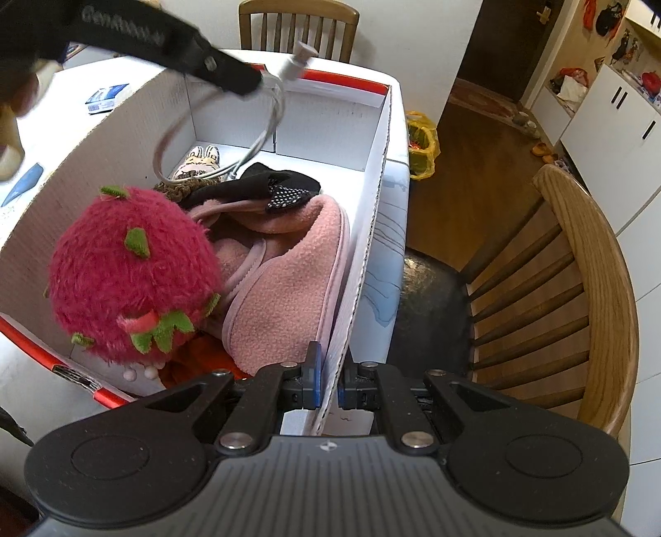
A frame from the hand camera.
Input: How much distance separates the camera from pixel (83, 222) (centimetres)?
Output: Approximately 11.4 centimetres.
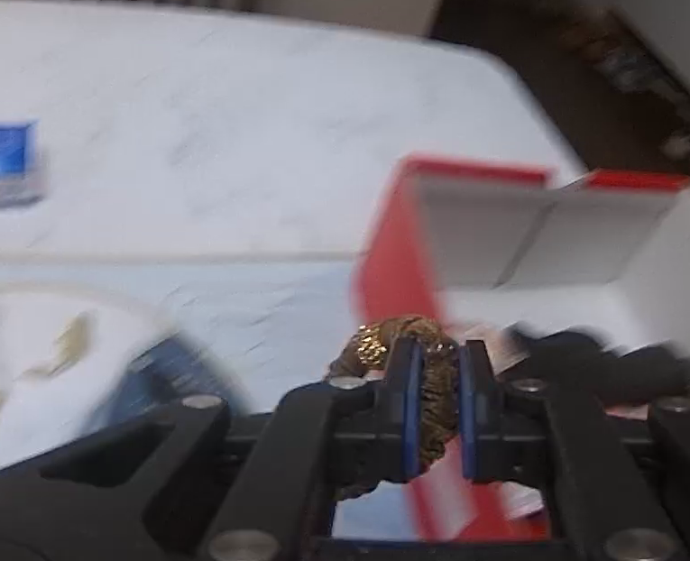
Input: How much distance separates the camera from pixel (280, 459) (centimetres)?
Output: Approximately 8.4 centimetres.
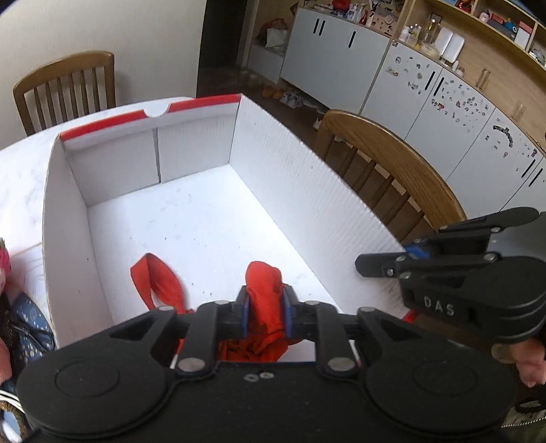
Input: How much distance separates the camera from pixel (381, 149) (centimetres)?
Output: Approximately 50.1 centimetres.
